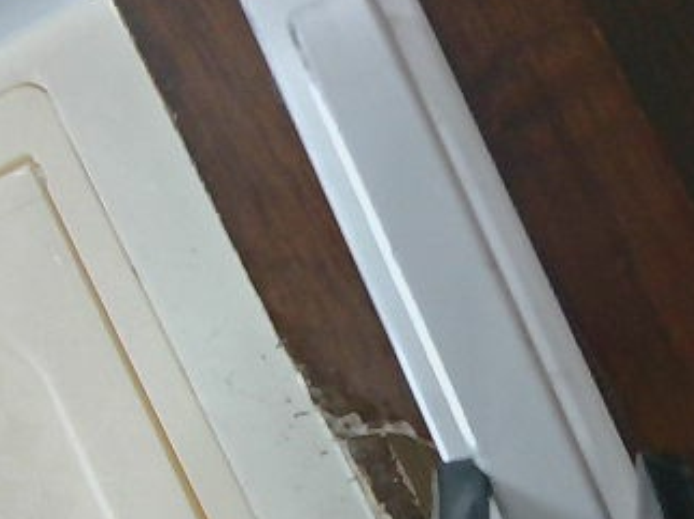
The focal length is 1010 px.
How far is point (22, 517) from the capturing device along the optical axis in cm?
27.8

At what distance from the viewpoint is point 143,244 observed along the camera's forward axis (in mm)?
275

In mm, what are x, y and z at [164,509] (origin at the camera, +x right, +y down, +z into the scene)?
(-46, 64, 270)

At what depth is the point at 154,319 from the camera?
273mm

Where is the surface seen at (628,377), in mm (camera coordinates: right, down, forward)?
(51, 22, 180)

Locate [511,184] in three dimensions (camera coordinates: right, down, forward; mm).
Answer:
(30, -14, 184)

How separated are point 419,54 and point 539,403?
5.9cm

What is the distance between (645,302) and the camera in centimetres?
18.0

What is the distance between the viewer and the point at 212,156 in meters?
0.193

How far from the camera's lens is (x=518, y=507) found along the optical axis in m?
0.149

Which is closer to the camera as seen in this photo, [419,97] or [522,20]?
[419,97]

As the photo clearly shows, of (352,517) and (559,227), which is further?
(352,517)

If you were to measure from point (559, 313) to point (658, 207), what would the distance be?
0.040m

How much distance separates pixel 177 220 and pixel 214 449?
60mm

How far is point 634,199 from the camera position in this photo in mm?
181

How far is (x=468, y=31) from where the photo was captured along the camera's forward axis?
0.613ft

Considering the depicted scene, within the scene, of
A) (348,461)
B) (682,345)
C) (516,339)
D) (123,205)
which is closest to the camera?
(516,339)

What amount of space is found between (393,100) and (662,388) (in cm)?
7.3

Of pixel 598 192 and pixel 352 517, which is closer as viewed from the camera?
pixel 598 192

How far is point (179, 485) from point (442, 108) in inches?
5.82

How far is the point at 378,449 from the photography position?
25.0 cm

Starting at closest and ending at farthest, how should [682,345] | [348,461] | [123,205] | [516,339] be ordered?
[516,339] < [682,345] < [348,461] < [123,205]

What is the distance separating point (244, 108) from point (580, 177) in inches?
2.51
